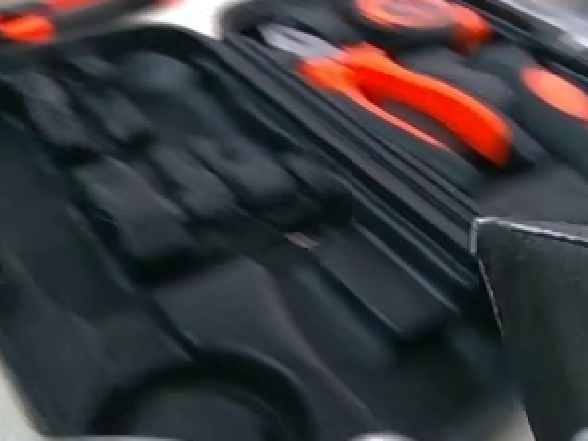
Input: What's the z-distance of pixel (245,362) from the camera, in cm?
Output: I'd say 22 cm.
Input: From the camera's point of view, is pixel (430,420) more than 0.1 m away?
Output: yes
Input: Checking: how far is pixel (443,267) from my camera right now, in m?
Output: Close to 0.26 m.
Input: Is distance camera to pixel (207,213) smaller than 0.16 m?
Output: no
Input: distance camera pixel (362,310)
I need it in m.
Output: The depth is 0.25 m.
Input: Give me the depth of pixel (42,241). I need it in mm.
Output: It's about 256 mm away.
